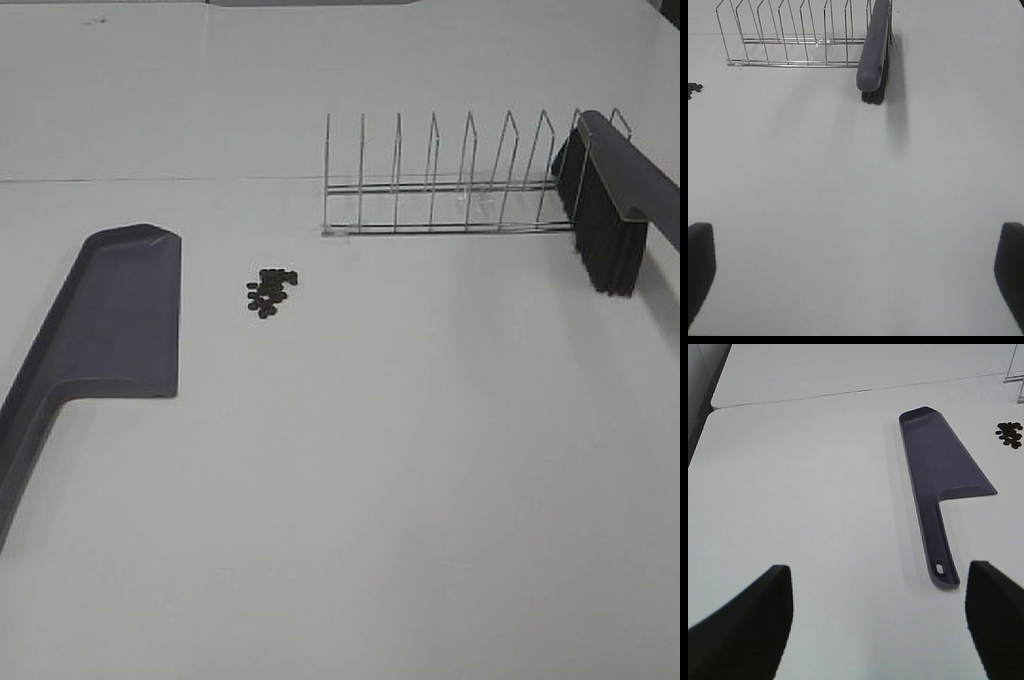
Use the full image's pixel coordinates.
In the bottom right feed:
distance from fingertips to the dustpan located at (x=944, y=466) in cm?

41.3 cm.

